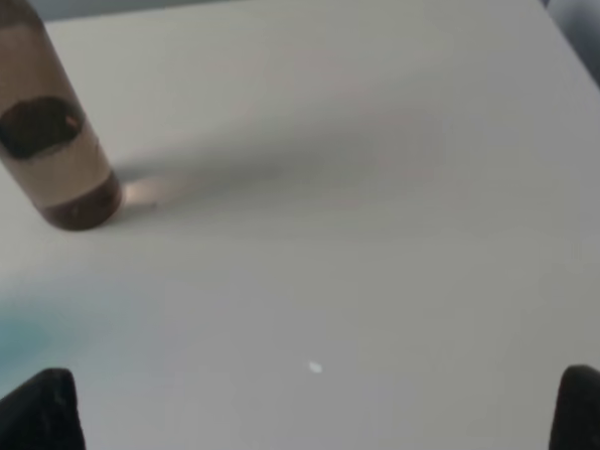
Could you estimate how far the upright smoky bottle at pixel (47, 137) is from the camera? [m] About 0.356 m.
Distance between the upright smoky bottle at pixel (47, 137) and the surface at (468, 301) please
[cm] About 27.1 cm.
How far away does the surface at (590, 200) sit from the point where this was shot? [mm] About 430 mm.
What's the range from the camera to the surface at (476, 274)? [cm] About 39.7 cm.
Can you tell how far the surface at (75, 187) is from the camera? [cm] About 39.5 cm.
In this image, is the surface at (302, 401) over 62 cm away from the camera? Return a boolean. False
